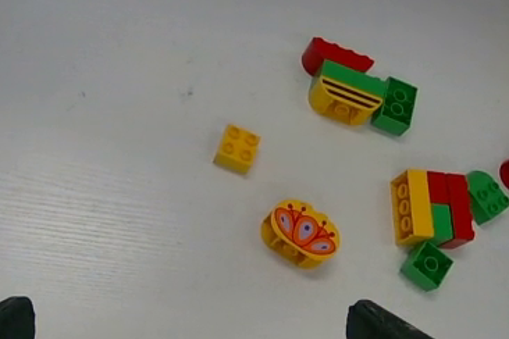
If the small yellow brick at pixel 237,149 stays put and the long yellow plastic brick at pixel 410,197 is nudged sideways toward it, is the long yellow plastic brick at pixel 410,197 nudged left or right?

Left.

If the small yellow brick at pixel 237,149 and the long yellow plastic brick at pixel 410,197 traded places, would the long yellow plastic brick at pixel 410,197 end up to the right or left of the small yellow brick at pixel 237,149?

Left.

